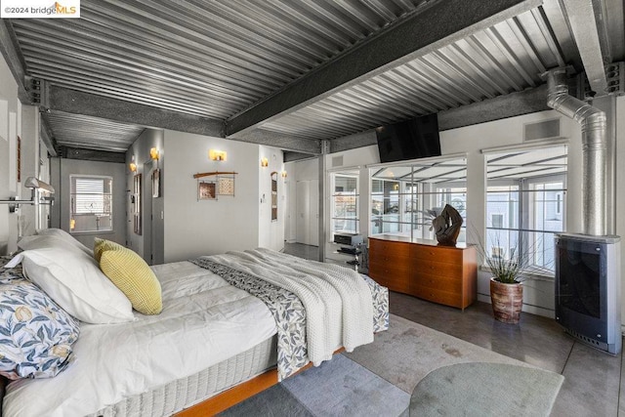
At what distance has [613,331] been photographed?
8.33ft

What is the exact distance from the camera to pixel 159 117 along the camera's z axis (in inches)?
168

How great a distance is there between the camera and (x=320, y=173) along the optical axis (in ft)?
21.2

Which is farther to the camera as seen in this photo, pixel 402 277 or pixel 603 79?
pixel 402 277

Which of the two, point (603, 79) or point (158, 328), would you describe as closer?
point (158, 328)

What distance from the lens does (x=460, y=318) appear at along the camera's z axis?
336 cm

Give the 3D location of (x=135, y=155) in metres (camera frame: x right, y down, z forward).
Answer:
(-4.23, -1.26, 6.59)

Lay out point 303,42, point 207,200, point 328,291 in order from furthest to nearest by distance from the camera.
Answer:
point 207,200 > point 303,42 > point 328,291

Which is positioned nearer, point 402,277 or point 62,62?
point 62,62

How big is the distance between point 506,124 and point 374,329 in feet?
10.8

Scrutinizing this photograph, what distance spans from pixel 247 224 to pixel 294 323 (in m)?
3.94

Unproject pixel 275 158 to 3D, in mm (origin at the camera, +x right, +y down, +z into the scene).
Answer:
(-1021, -1388, 7703)

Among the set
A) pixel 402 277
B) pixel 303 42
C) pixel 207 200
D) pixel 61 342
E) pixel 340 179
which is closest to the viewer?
pixel 61 342

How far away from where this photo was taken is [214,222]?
521 cm

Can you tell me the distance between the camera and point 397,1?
206cm

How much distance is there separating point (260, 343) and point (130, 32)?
9.05ft

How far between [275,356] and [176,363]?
2.27 ft

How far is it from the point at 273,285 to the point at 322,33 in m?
2.22

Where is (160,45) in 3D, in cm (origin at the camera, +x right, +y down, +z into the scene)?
(-142, -153, 259)

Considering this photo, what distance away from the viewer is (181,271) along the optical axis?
9.25 feet

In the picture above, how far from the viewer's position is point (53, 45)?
254 centimetres

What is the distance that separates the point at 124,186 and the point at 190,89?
5969 mm

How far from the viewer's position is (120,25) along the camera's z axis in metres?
2.31
